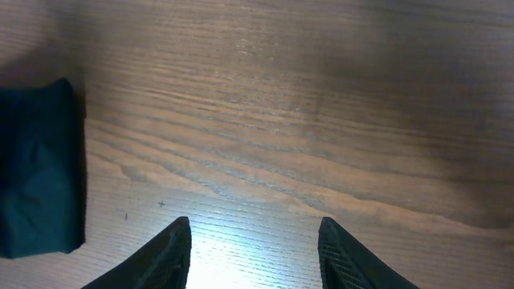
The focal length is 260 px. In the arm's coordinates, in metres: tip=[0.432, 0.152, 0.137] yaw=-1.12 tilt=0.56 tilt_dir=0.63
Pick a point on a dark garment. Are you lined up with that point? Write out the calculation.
Dark garment: pixel (36, 189)
Going straight down, the gripper lands at: (272, 200)
Gap right in the picture ≈ -0.233 m
Gap up in the picture ≈ 0.008 m
Picture right, in the arm's axes = (cos(yaw), sin(yaw)) = (cos(-1.12), sin(-1.12)) = (0.436, -0.900)
Picture up, in the arm's axes = (-sin(yaw), cos(yaw)) = (0.900, 0.436)
Move = gap right × picture right + gap up × picture up = -0.233 × (0.436, -0.900) + 0.008 × (0.900, 0.436) = (-0.094, 0.213) m
Target = tip + move = (0.432, 0.152) + (-0.094, 0.213) = (0.338, 0.365) m
Distance to move = √((-0.094)² + 0.213²) = 0.233 m
Lined up (within 0.02 m)? 0.233 ≥ 0.02, so no
